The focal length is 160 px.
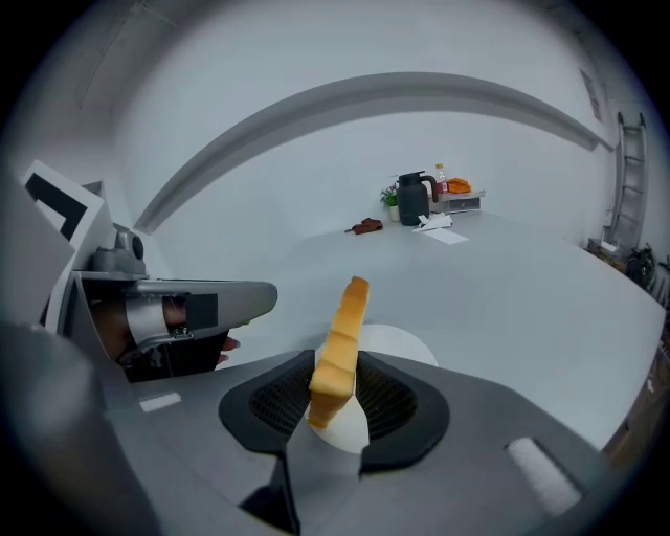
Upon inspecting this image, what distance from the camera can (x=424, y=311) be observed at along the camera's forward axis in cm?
21.6

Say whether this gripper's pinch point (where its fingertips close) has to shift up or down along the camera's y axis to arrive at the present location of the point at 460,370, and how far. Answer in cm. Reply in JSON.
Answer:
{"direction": "down", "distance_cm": 5.5}

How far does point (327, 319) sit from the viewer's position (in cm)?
25.9

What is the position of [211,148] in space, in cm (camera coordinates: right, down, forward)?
(-70.0, -68.7, 62.6)

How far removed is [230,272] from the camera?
1089mm

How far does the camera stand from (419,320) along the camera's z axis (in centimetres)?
20.4

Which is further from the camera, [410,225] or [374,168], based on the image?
[374,168]

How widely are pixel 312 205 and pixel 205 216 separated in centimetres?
79.4

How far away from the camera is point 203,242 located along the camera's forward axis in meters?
0.99

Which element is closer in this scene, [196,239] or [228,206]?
[228,206]

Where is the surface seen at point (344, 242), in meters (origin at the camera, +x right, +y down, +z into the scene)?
(0.038, -0.109, 0.634)

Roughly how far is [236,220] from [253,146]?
46.5 cm

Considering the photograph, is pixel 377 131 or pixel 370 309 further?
pixel 377 131

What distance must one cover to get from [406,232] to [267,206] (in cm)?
76.1

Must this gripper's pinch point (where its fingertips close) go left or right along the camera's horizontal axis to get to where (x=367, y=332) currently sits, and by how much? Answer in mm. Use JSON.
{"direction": "right", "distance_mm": 51}

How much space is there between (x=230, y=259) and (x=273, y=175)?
2.203 feet

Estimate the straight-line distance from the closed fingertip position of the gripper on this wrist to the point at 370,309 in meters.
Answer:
0.16

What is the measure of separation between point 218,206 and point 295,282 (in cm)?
91.8

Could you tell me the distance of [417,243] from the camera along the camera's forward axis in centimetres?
44.4

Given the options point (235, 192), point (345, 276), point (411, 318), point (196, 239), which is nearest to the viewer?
point (411, 318)

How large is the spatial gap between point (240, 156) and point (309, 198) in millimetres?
502

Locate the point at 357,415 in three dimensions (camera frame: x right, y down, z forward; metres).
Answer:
(0.021, 0.139, 0.118)

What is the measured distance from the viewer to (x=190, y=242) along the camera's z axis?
39.75 inches

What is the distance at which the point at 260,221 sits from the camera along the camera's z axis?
2.922ft

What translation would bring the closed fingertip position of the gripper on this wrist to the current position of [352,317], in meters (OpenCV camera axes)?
(0.020, -0.016, 0.010)

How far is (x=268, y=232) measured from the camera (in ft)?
3.01

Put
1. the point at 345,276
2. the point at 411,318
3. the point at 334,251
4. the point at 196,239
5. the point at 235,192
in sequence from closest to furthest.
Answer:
the point at 411,318 < the point at 345,276 < the point at 334,251 < the point at 235,192 < the point at 196,239
